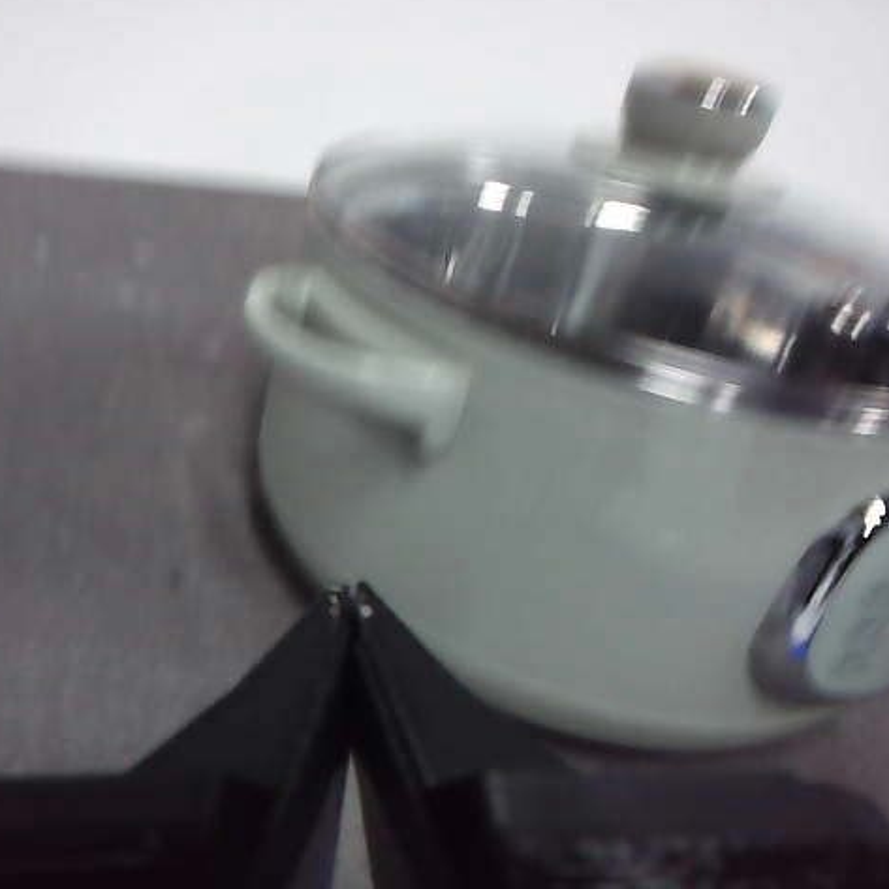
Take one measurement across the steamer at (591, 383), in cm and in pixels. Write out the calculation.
Real size ≈ 18.9 cm
Edge pixels: (591, 141), (591, 739)
Size in pixels = 739 - 141 = 598 px
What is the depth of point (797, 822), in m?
0.053
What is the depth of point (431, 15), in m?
0.746
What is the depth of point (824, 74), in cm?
76.9
